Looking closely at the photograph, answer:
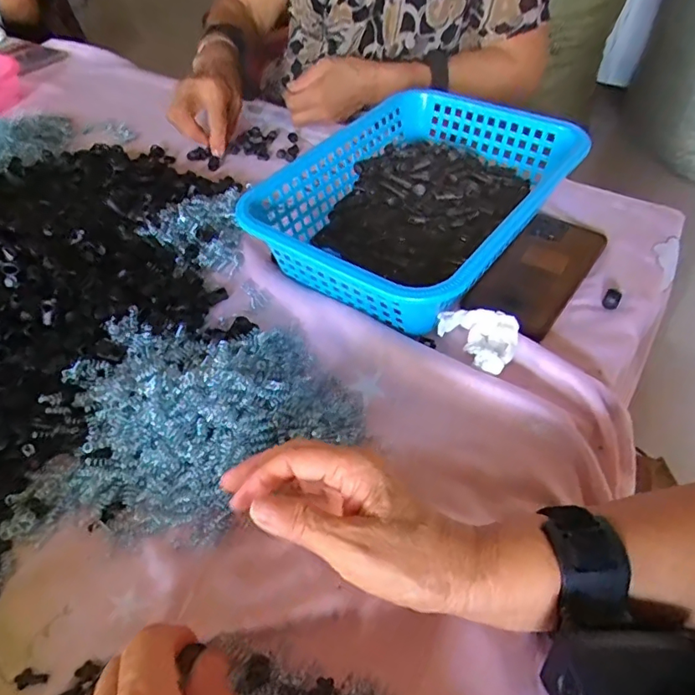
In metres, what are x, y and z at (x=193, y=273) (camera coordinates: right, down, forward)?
(-0.149, -0.071, 0.502)

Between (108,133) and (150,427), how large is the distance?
1.698 ft

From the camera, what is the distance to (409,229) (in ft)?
1.634

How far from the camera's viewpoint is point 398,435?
1.256ft

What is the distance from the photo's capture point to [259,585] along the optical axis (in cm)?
32.3

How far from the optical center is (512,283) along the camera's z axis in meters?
0.462

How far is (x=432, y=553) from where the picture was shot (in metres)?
0.255

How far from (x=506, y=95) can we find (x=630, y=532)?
0.761 metres

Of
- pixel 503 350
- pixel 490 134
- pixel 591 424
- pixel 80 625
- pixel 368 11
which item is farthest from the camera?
pixel 368 11

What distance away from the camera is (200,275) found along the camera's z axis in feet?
1.648

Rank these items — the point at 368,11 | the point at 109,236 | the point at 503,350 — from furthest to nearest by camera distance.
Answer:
the point at 368,11 → the point at 109,236 → the point at 503,350

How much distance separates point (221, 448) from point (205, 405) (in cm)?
3.4

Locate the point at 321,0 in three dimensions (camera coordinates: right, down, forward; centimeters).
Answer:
(-3.6, -48.6, 73.0)

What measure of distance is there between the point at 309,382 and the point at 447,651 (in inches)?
8.06

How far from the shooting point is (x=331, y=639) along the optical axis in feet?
0.984

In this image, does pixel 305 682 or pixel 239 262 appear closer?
pixel 305 682

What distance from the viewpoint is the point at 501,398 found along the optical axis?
386 millimetres

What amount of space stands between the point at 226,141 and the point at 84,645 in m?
0.564

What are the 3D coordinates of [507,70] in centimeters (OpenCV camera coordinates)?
(22.5, -38.9, 73.3)

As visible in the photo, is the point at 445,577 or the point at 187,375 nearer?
the point at 445,577

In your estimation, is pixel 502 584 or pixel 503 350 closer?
pixel 502 584

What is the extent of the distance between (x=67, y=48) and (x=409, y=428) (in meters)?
1.025

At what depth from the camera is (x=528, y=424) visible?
0.376 m
